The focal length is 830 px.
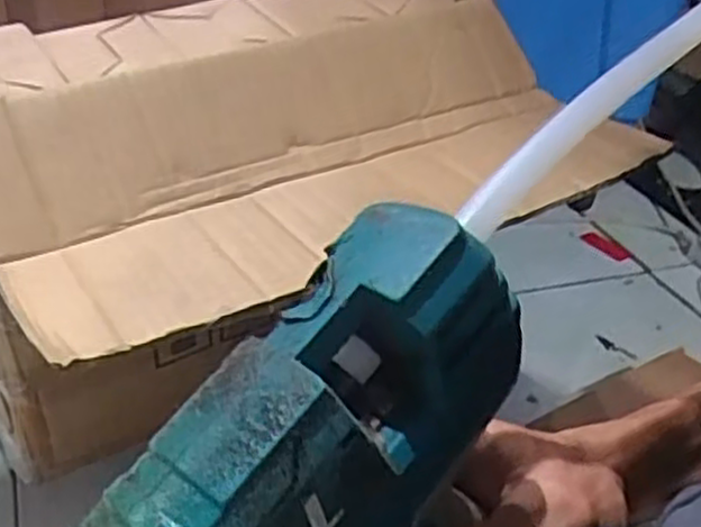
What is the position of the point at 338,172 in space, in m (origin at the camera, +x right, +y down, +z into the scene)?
(-0.008, -0.055, 0.504)

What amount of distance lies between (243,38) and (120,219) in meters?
0.166

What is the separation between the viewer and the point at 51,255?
1.364 feet

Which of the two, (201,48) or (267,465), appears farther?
(201,48)

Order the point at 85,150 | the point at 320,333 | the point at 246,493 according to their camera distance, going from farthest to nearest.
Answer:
the point at 85,150 → the point at 320,333 → the point at 246,493

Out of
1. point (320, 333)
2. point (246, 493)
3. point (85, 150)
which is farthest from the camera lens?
point (85, 150)

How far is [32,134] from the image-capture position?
0.439 m

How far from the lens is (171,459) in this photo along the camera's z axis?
0.638 feet

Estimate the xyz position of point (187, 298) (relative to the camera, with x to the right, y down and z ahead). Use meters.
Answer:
(-0.076, 0.016, 0.382)

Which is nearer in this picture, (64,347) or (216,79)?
(64,347)

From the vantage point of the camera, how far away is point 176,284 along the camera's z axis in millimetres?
391

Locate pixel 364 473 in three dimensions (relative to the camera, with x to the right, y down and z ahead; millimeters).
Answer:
(3, 51, 201)

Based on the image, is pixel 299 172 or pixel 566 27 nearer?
pixel 299 172

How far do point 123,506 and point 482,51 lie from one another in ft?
1.524

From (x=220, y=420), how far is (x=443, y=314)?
6.0 centimetres

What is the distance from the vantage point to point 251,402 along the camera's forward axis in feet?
0.641

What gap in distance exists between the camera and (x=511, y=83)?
586 millimetres

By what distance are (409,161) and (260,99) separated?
0.330ft

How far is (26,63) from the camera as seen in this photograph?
48.4 centimetres

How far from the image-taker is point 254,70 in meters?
0.503

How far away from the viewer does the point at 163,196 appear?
1.494 feet

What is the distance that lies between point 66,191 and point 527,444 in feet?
0.918

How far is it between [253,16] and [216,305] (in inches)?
10.73
